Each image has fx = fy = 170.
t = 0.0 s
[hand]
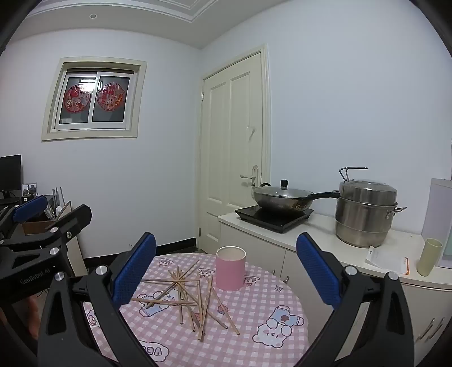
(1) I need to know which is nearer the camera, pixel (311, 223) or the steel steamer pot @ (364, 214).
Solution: The steel steamer pot @ (364, 214).
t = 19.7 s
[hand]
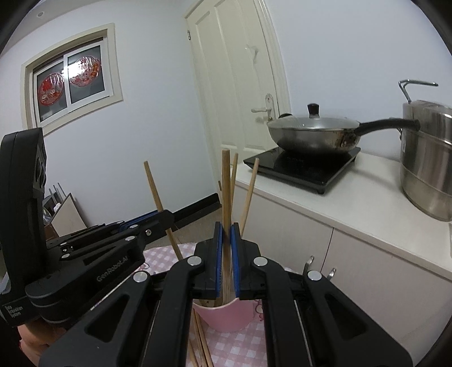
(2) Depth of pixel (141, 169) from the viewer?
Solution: Roughly 141.1 cm.
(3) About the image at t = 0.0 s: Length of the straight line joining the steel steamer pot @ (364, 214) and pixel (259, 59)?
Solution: Roughly 136.0 cm.
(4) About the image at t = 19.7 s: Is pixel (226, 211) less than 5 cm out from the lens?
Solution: No.
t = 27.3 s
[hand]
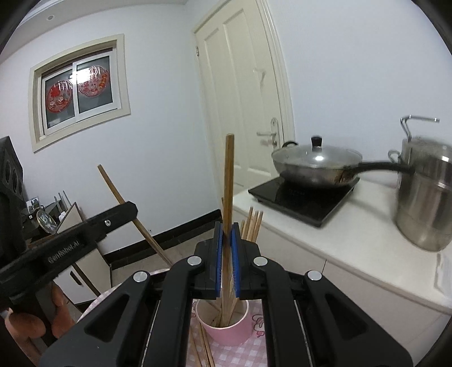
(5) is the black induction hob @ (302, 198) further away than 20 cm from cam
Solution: Yes.
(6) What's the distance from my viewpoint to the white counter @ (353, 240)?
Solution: Roughly 31.2 cm.
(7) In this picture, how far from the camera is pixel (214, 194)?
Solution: Roughly 185.9 cm.
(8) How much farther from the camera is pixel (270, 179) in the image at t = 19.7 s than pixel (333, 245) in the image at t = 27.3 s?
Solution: 16.5 cm.
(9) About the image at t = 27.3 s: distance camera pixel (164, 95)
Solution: Roughly 134.7 cm.
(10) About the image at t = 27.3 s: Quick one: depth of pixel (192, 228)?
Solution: Roughly 179.6 cm.
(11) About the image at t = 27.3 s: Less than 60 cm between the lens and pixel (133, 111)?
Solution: No.
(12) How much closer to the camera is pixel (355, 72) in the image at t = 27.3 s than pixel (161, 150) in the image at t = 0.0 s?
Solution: 124.5 cm.
